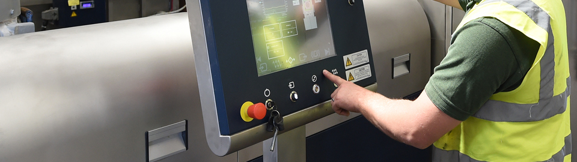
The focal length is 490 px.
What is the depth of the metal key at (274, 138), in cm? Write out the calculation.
Edges: (276, 127), (271, 151)
Actual size ≈ 5.6 cm
Size in the image = √((276 - 271)² + (151 - 127)²) = 25 px
Distance from the camera = focal length × actual size / size in the image = 490 × 5.6 / 25 = 109.8 cm
